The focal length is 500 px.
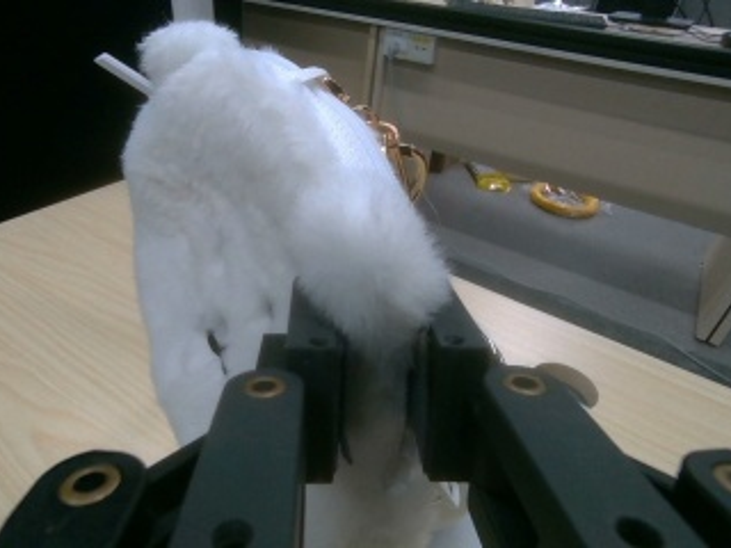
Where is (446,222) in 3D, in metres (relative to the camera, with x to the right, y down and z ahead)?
(0.316, -0.203, 2.006)

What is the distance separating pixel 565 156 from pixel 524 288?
43.8cm

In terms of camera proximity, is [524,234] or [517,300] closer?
[517,300]

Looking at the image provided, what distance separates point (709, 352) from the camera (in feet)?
4.991

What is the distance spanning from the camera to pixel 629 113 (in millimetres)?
1375

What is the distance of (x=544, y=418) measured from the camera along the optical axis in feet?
0.219

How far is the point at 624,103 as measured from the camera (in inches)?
53.88

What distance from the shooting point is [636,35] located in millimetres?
1247

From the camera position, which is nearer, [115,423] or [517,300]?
[115,423]

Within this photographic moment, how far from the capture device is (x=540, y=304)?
5.349ft

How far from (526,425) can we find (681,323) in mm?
1839

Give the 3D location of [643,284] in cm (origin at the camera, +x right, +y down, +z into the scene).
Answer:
(95.2, 3.6, 179.8)

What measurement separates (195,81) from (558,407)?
0.317 feet

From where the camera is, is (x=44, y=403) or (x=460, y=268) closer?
(x=44, y=403)

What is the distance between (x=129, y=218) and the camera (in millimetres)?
532

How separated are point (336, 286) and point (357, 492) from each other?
0.134 ft

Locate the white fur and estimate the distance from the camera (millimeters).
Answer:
(279, 215), 102 millimeters

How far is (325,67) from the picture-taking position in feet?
5.656
